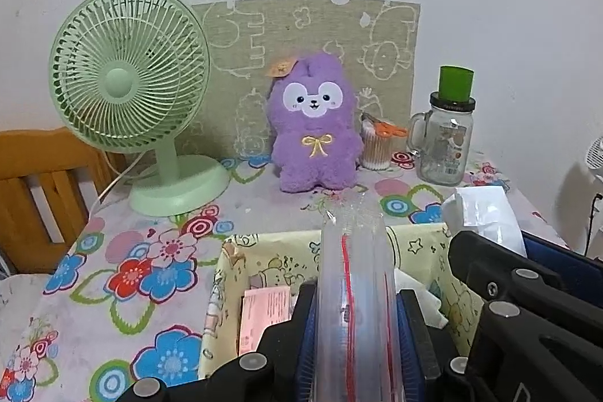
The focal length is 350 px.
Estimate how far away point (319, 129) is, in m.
0.503
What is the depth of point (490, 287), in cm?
10.6
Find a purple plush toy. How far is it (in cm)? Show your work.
Position in the image: (310, 105)
Opposite edges: (272, 125), (352, 118)
Size in pixels = sqrt((352 - 272)^2 + (125 - 118)^2) = 80 px
True size: about 12.4 cm
Depth = focal length * true size / size in pixels = 350 * 12.4 / 80 = 54.2 cm
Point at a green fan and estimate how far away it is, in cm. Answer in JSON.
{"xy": [129, 66], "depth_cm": 31.0}
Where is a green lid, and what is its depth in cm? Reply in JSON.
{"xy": [454, 79], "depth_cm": 48.3}
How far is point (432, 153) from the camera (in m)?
0.543
